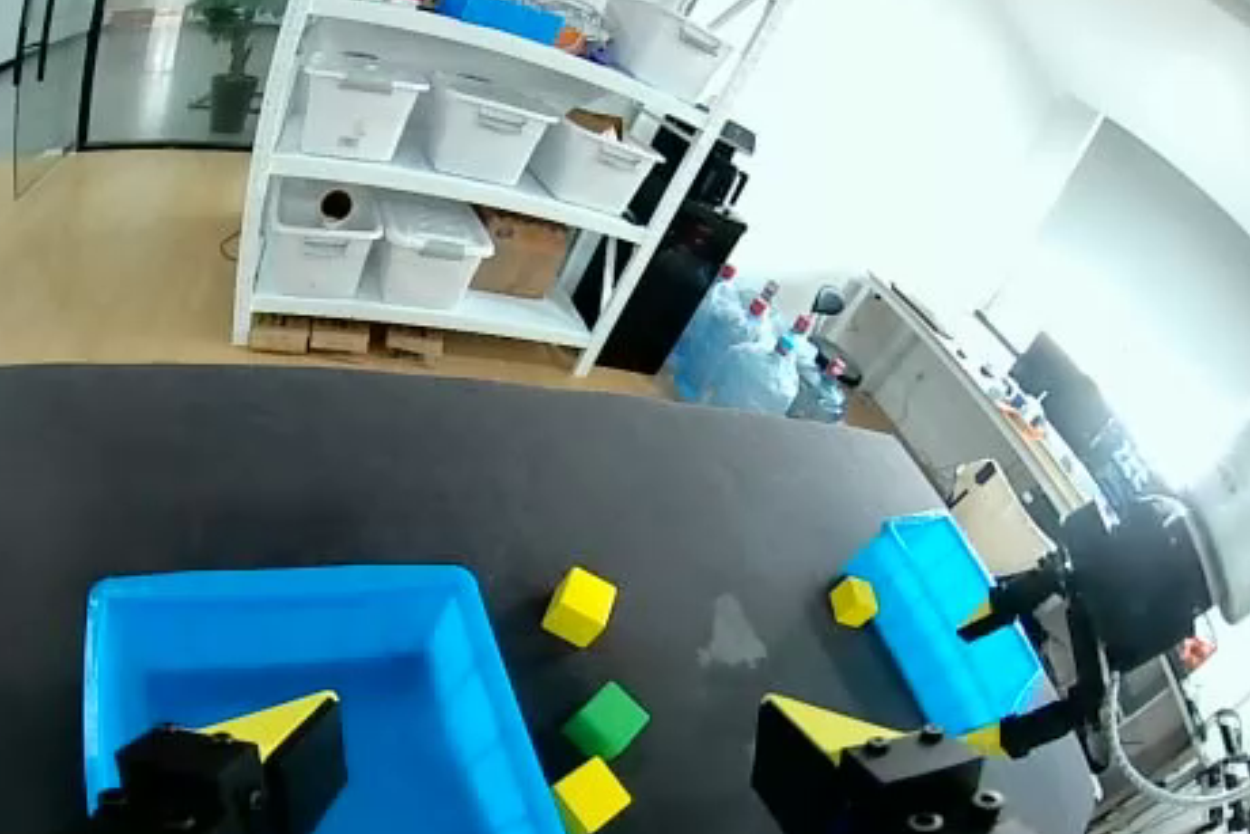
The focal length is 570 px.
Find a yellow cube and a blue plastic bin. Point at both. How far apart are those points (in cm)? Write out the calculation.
Yellow cube: pixel (580, 612), depth ≈ 31.7 cm
Blue plastic bin: pixel (930, 607), depth ≈ 40.8 cm
Offset across the image ≈ 31.4 cm
Depth offset = 40.8 - 31.7 = 9.1 cm
Distance = sqrt(offset across the image^2 + depth offset^2) = sqrt(31.4^2 + 9.1^2) = 32.7 cm
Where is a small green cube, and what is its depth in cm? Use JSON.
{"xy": [610, 721], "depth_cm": 27.8}
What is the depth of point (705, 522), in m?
0.463
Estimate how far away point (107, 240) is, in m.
1.431
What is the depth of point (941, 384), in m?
2.631
